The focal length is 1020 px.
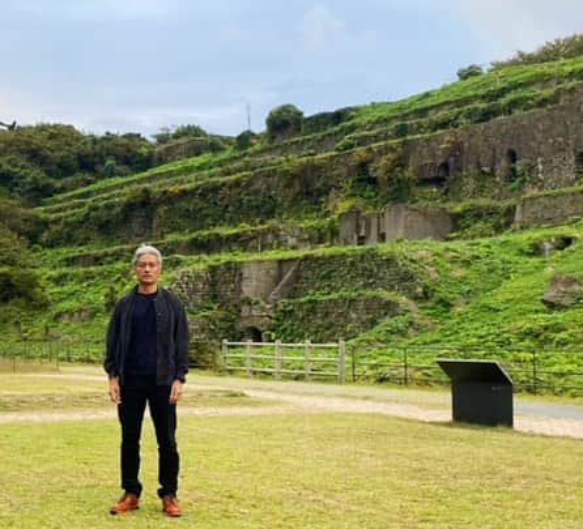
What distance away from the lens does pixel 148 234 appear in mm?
56443

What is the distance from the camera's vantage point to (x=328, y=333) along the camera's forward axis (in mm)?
30658

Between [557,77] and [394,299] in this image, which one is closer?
[394,299]

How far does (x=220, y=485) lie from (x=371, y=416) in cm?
711

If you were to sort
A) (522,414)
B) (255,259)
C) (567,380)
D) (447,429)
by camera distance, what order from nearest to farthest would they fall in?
(447,429)
(522,414)
(567,380)
(255,259)

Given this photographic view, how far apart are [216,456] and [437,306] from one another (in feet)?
64.2

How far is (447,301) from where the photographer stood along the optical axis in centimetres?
2858

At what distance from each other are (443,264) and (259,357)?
7.13 meters

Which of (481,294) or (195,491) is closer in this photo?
(195,491)

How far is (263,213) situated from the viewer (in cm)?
5051

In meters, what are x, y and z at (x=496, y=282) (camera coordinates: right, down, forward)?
(5.83, 0.51, 29.33)

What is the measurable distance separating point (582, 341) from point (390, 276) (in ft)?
30.3

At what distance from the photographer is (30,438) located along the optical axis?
1084 cm

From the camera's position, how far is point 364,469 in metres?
8.89

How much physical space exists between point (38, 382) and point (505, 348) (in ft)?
33.2

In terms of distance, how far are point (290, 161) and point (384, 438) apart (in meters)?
39.7

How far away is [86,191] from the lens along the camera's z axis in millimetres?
74126

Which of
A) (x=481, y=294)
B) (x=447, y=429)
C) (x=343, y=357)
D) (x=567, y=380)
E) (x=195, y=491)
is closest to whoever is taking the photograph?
(x=195, y=491)

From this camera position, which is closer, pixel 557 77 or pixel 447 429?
pixel 447 429

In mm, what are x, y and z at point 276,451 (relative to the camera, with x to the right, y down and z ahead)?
(-151, 1843, 10173)

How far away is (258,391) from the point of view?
20999 millimetres

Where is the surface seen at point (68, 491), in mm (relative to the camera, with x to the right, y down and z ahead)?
(-1598, 1628, 7344)

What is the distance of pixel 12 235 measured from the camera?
5955cm
